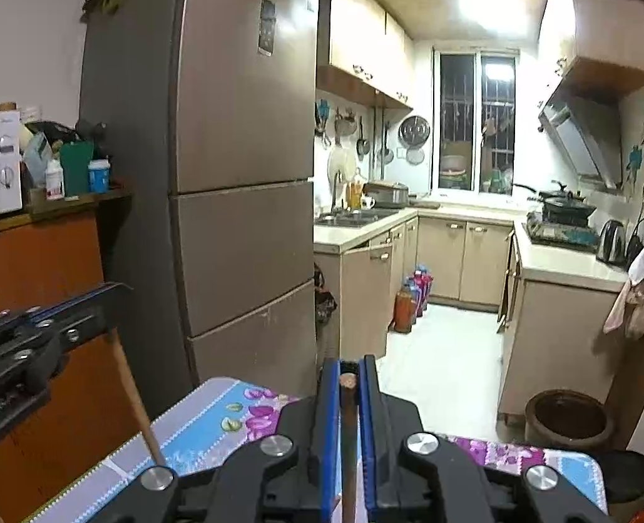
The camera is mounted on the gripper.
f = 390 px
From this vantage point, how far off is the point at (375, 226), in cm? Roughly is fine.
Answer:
226 cm
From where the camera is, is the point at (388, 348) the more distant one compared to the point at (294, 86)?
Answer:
Yes
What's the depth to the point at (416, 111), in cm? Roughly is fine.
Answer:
317 cm
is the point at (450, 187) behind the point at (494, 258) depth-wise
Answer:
Yes
